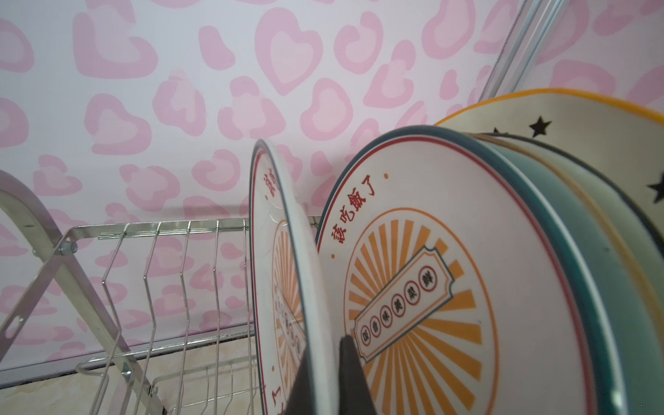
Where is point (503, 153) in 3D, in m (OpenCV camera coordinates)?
(0.064, -0.019, 0.094)

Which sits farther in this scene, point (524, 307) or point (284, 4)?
point (284, 4)

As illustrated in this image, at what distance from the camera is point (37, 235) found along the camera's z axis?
0.162 metres

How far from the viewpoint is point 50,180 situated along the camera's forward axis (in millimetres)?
269

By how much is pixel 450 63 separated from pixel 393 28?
97 millimetres

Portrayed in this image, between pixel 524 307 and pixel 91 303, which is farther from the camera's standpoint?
pixel 91 303

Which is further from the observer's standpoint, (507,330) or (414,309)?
(414,309)

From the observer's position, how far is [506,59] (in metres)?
0.337

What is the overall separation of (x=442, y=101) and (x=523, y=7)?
0.130 m

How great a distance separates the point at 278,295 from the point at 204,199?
0.734 feet

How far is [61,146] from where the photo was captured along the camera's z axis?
25.6 cm

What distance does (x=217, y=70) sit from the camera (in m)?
0.264

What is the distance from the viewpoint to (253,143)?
0.316 metres

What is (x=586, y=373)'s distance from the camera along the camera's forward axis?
2.52 inches

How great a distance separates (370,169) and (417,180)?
4.3 cm

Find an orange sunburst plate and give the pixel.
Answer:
(278,256)

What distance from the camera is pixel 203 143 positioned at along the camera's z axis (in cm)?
29.8

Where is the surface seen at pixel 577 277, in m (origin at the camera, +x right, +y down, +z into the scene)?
(0.065, 0.018, 0.067)
